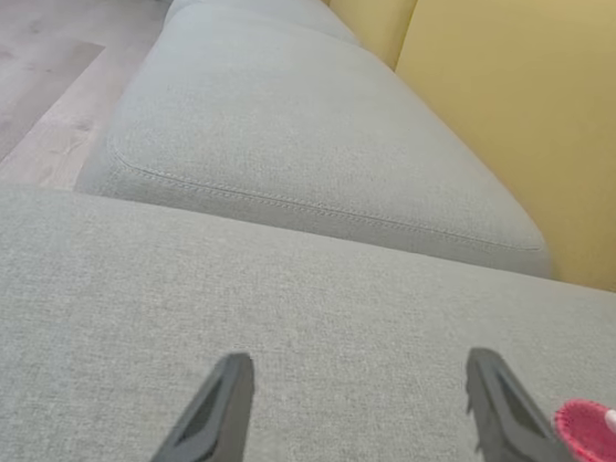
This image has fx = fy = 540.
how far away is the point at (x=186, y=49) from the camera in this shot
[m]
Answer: 0.948 metres
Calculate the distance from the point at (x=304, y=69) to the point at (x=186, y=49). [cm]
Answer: 19.3 centimetres
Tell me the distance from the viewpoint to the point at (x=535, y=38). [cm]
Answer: 91.3 centimetres
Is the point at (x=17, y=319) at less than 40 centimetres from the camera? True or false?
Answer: true
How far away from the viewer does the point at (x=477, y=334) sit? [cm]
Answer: 33.2 centimetres
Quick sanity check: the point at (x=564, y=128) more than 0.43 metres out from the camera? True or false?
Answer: true
